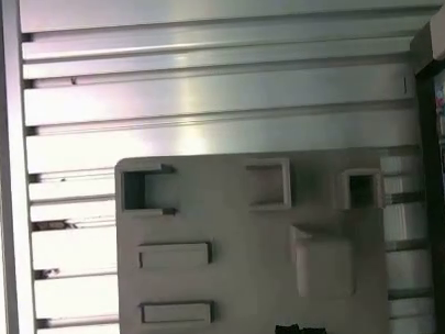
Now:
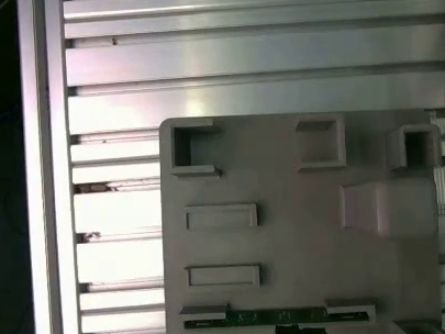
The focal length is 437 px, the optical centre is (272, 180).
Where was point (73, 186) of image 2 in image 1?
[31, 224]
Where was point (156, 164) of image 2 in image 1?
[113, 202]
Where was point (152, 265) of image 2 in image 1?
[108, 300]
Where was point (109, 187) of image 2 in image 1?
[67, 224]
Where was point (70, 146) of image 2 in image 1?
[29, 185]
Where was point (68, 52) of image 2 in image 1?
[27, 92]
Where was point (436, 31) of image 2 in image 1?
[388, 71]
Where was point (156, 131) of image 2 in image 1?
[113, 170]
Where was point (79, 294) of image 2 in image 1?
[37, 330]
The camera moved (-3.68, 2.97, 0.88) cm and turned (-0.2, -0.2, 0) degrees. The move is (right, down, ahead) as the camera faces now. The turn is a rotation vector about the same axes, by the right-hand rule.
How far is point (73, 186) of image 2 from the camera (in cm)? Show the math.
Match in image 1: (31, 224)
Lens distortion: small
Without the rotation = (31, 224) rotated by (0.2, 0.2, 0) degrees = (33, 222)
Disparity in x = 33 − 73 = -40 px
Pixels from centre = 33 − 272 = -239 px
Depth = (focal length × move right − pixels from centre × move ahead) ÷ disparity = (437 × (-3.68) − (-239) × 0.88) ÷ (-40) = (-1608.16 − (-210.32)) ÷ (-40) = -1397.84 ÷ (-40) = 34.9 cm
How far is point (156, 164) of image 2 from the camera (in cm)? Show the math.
Match in image 1: (113, 202)
Lens distortion: small
Without the rotation = (113, 202) rotated by (0.2, 0.2, 0) degrees = (115, 200)
Disparity in x = 115 − 156 = -41 px
Pixels from centre = 115 − 272 = -157 px
Depth = (focal length × move right − pixels from centre × move ahead) ÷ disparity = (437 × (-3.68) − (-157) × 0.88) ÷ (-41) = (-1608.16 − (-138.16)) ÷ (-41) = -1470 ÷ (-41) = 35.9 cm
